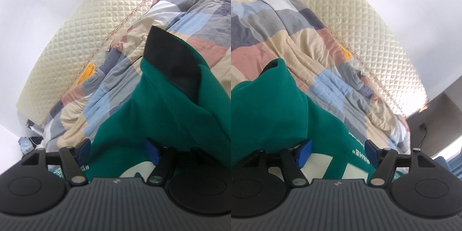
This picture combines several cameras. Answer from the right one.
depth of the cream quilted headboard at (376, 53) 98 cm
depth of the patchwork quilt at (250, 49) 28 cm
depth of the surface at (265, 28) 36 cm
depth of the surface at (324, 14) 75 cm
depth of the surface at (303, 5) 56 cm
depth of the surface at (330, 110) 47 cm
